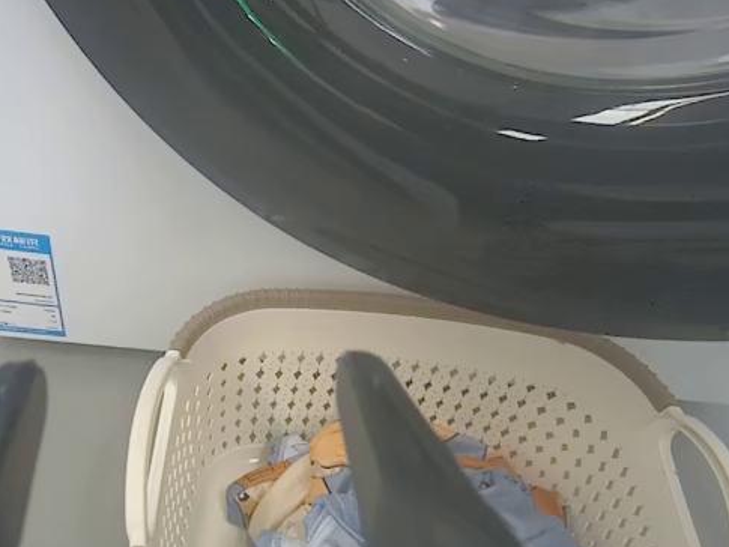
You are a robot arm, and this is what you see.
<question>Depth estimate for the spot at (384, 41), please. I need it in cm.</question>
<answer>32.0</answer>
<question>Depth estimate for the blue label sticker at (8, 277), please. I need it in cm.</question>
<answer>45.1</answer>
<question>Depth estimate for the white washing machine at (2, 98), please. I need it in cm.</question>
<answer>34.9</answer>
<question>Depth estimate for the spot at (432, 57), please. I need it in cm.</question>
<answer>32.7</answer>
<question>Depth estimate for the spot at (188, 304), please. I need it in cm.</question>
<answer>48.1</answer>
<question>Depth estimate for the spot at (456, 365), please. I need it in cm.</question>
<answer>48.0</answer>
